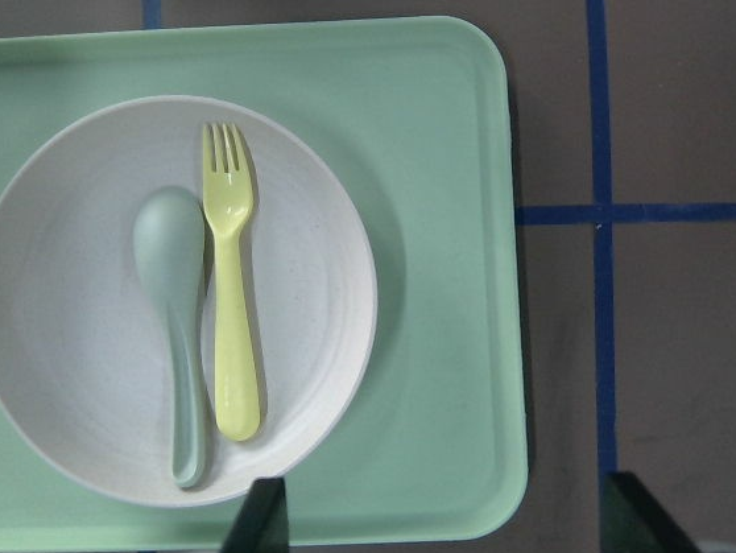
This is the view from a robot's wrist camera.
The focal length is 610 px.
[request] Which word, left or right, makes 'the fork at (227, 181) is not to the ___ of the gripper' false from the camera's view?
[reply] Left.
[request] If the image centre were the origin and the x-axis pointed right, would the plate at (71, 347)'s x value be positive or negative?
[reply] Negative.
